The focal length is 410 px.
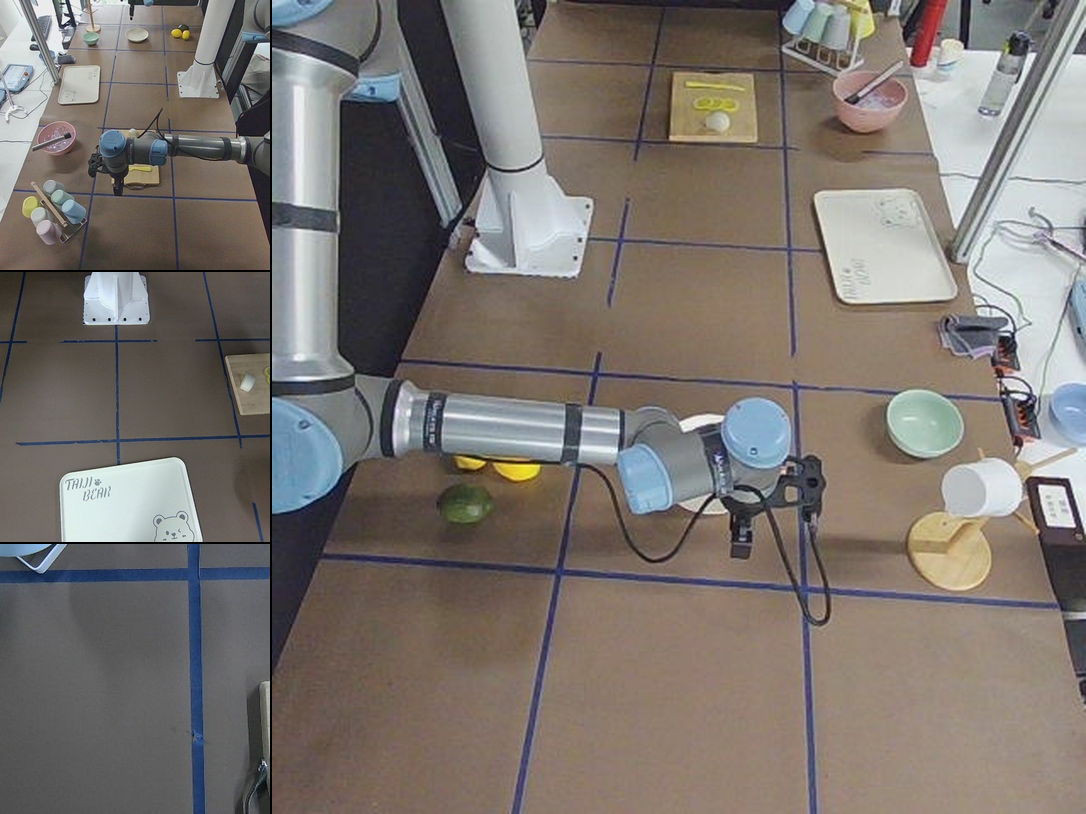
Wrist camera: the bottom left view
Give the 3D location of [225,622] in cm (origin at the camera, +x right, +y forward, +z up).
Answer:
(7.4, 33.3, 4.6)

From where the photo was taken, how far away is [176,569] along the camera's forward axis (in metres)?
0.336

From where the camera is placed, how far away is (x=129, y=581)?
339 mm

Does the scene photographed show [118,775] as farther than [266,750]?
Yes

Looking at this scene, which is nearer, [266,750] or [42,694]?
[266,750]

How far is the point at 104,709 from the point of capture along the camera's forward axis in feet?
1.120

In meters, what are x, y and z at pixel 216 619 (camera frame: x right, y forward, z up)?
(0.066, 0.334, 0.049)

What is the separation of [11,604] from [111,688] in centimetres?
10.4

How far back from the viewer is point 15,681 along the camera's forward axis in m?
0.346

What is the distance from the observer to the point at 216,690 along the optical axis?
0.335 metres

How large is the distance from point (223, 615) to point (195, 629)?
0.086 feet

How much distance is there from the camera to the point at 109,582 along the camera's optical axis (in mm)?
340

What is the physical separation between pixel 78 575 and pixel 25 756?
152 mm

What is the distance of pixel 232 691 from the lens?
334mm

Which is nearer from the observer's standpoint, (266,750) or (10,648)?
(266,750)

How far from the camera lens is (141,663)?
33.9 centimetres

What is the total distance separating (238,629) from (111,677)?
0.111 meters

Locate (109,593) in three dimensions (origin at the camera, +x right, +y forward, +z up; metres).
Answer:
(-0.021, 0.340, 0.069)

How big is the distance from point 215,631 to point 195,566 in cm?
5.5

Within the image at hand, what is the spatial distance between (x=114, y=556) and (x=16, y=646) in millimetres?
107

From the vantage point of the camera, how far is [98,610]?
341mm
